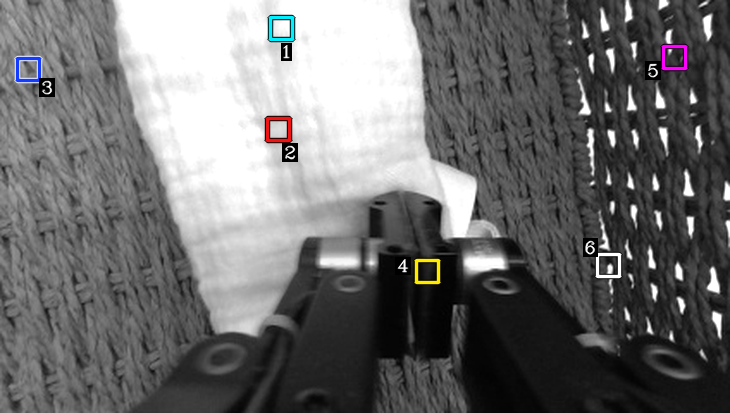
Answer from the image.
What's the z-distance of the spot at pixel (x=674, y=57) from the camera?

Looks like 3.8 inches.

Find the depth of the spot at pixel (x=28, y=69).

Somewhere near 4.4 inches.

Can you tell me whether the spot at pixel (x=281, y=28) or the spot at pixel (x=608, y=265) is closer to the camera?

The closer one is the spot at pixel (x=281, y=28).

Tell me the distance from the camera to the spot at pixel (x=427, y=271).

Close to 3.1 inches.

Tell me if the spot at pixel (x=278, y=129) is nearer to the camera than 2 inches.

Nope.

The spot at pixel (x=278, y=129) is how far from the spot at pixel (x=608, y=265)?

About 5.1 inches, straight-line.

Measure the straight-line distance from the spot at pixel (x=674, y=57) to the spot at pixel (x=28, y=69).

approx 7.1 inches

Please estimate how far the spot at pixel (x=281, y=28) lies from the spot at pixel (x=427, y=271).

Somewhere around 2.6 inches.

